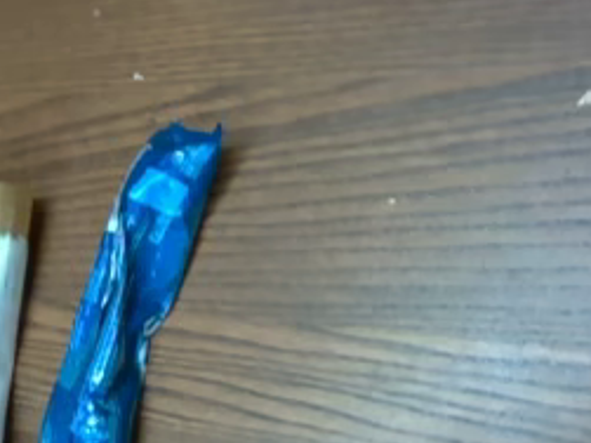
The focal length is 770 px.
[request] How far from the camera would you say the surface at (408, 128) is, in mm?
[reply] That's 372 millimetres.
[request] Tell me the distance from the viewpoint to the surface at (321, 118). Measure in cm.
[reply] Depth: 38.5 centimetres.
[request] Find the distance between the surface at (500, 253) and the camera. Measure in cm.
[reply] Roughly 34.7 centimetres.
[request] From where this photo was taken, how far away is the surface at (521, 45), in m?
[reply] 0.368 metres, roughly.
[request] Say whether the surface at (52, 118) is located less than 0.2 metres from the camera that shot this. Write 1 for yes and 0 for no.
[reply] 0
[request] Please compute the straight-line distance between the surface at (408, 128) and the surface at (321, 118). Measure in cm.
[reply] Roughly 4.1 centimetres.
